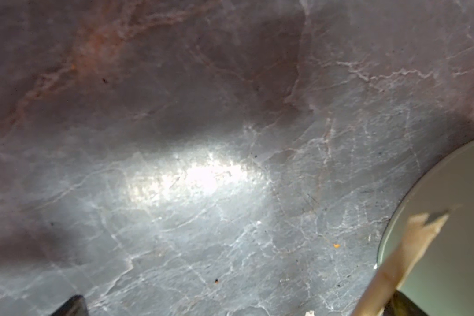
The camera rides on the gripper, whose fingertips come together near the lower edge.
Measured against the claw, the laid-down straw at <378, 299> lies right.
